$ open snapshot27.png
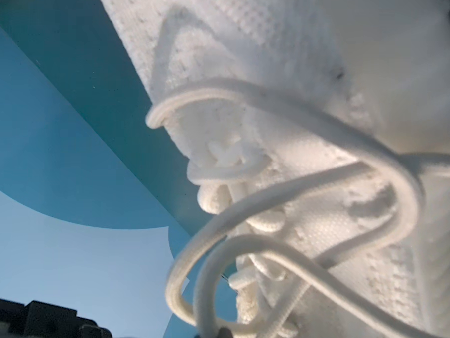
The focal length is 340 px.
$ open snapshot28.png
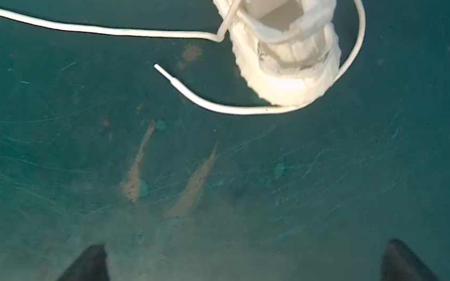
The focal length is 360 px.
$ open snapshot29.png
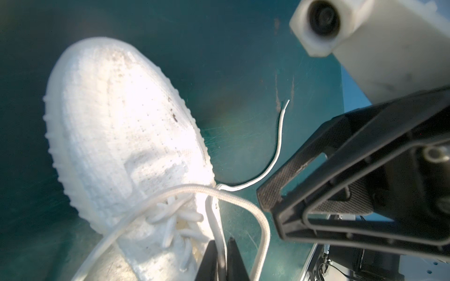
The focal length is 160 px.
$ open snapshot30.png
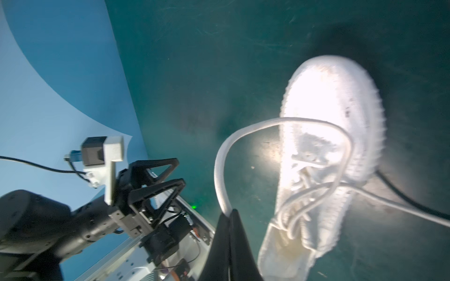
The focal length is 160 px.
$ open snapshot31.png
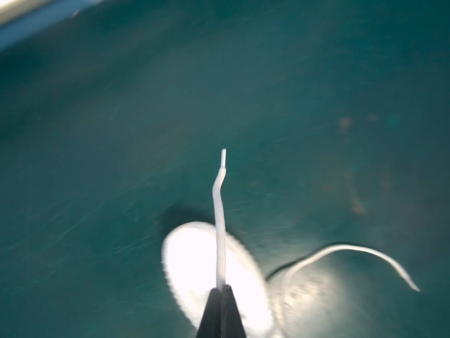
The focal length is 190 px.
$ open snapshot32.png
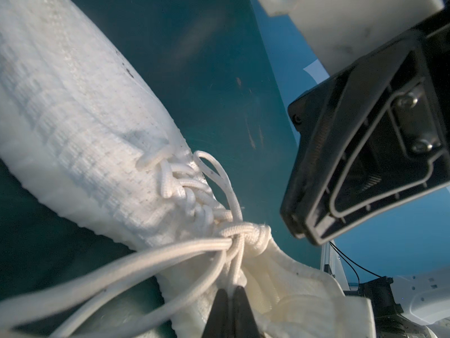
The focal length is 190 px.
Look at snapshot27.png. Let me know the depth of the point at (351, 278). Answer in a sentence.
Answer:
Relative to the camera, the point at (351, 278) sits at a depth of 11.3 cm.
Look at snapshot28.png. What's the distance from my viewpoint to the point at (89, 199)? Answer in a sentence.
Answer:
Measured from the camera, the point at (89, 199) is 29.1 cm away.
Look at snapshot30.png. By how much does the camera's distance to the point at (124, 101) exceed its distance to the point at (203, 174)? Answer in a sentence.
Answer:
Relative to the point at (203, 174), the point at (124, 101) is further back by 18.1 cm.
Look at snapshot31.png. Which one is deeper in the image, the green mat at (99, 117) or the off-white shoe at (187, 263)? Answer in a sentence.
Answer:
Of the off-white shoe at (187, 263) and the green mat at (99, 117), the more distant from the viewpoint is the green mat.
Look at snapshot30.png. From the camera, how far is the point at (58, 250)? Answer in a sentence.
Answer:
Along the camera's viewing axis, the point at (58, 250) is 21.5 cm out.
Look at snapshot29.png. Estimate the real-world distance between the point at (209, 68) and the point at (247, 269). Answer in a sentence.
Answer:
The estimated distance from the point at (247, 269) to the point at (209, 68) is 24.2 cm.
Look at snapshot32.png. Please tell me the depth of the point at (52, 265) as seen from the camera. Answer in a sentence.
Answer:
Relative to the camera, the point at (52, 265) sits at a depth of 8.7 cm.
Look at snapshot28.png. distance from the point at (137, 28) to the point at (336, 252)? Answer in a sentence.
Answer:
The vector from the point at (137, 28) to the point at (336, 252) has a length of 22.4 cm.
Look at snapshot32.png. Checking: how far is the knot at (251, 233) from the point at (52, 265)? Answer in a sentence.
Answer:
The Euclidean distance from the knot at (251, 233) to the point at (52, 265) measures 10.0 cm.
